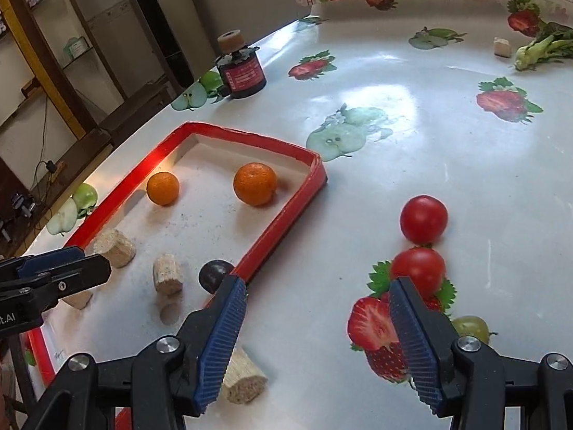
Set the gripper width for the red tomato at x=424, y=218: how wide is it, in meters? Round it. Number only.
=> 0.03
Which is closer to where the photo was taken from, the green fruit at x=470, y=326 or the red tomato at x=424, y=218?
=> green fruit
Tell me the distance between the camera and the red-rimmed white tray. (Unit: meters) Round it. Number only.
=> 0.27
